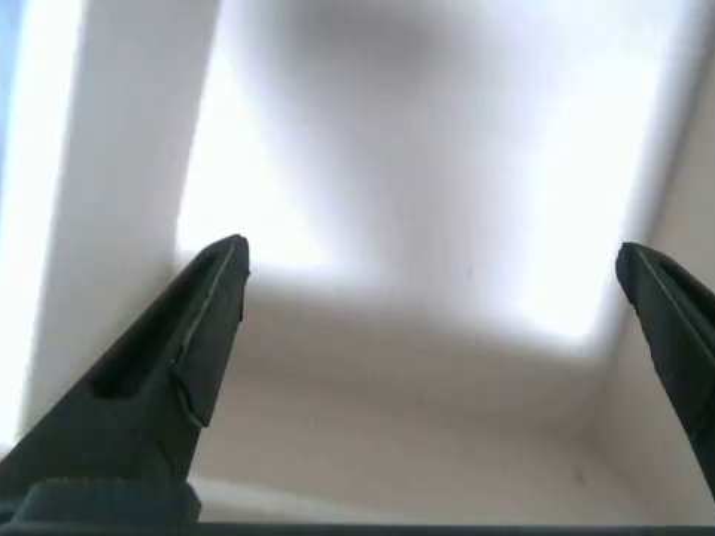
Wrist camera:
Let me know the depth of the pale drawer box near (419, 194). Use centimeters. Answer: About 34.0cm
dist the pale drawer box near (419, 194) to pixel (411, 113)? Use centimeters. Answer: About 5.4cm
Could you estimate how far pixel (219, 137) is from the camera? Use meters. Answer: About 0.341m
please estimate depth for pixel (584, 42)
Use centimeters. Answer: About 29.9cm
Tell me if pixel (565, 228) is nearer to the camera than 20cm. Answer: No
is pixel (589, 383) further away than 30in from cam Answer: No
